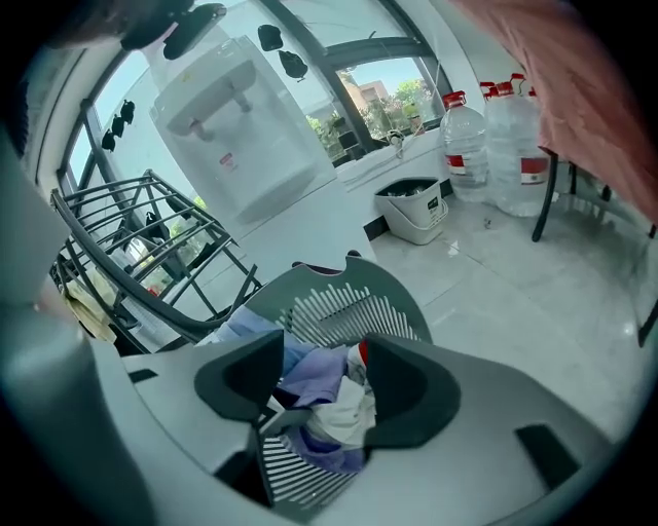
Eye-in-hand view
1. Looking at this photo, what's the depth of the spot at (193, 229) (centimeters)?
~47.0cm
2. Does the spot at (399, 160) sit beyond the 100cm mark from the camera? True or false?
false
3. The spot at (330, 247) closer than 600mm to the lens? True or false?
true
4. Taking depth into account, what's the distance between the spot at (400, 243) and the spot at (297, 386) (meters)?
~0.645m
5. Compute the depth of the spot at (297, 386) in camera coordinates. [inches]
~9.4in
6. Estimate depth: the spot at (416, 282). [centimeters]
~47.6cm
